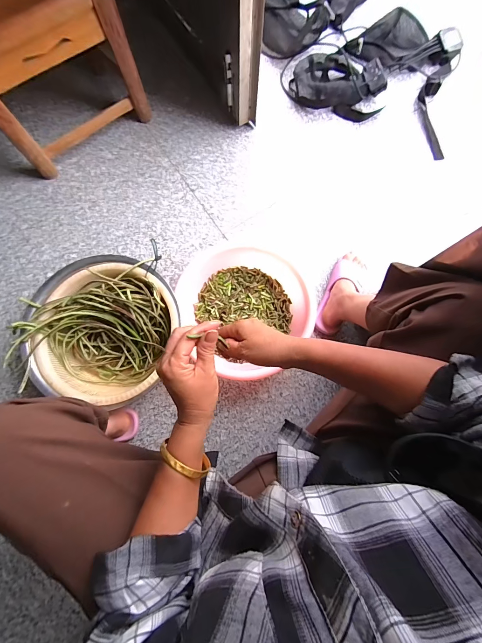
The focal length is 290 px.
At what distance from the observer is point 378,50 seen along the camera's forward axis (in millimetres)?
957

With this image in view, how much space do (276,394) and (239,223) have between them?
0.478 meters

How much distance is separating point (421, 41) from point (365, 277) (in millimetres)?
851

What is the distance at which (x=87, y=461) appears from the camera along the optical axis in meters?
0.326

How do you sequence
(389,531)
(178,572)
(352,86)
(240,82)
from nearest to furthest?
(389,531) → (178,572) → (240,82) → (352,86)

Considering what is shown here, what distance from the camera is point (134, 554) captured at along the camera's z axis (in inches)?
10.89

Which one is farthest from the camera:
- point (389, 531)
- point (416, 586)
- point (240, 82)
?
point (240, 82)

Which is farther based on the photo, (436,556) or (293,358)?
(293,358)

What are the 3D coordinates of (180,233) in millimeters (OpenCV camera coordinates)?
(-171, -250, 814)

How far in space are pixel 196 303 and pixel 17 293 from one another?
1.570 ft

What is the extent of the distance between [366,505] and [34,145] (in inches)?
39.57

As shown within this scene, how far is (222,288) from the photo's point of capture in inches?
29.42

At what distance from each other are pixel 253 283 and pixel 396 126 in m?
0.732

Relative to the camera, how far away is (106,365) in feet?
2.306

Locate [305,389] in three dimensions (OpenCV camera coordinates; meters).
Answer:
(0.163, 0.171, 0.727)

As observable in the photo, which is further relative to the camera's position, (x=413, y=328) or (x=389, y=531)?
(x=413, y=328)

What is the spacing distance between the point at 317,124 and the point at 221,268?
0.593 meters

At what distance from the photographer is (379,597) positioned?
0.574ft

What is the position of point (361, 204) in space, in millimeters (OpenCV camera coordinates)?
(352, -341, 838)

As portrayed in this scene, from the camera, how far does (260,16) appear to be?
62.8 cm

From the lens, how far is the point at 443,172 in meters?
0.876

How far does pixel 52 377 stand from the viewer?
2.054ft
